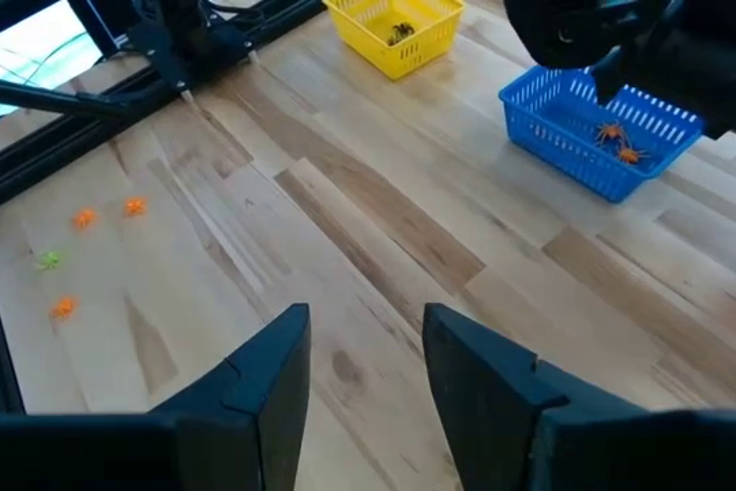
Q: Along the viewing direction, how far away is the spider at 612,131? I need it in centimetres. Number only.
A: 43.2
Q: hmm, the spider at 612,131... left of my hand or right?
A: right
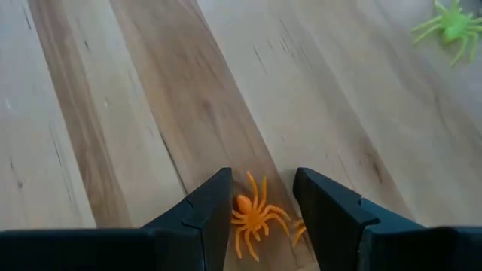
Q: Along the viewing direction, how far away is the green spider at 459,26? I need it in centimetres. Number only.
A: 11.2
Q: hmm, the green spider at 459,26... left of my hand or right?
A: right
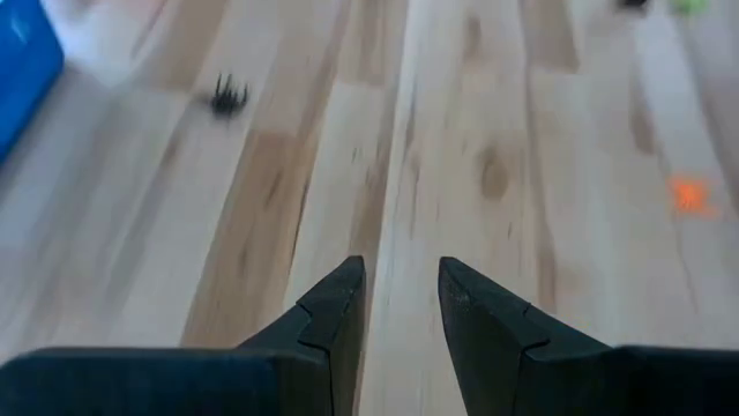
Q: Along the viewing direction, how far away is the black spider at 226,104? I need it in centimetres. Number only.
A: 23.6
Q: hmm, the blue basket at 31,57... left of my hand or right?
A: left
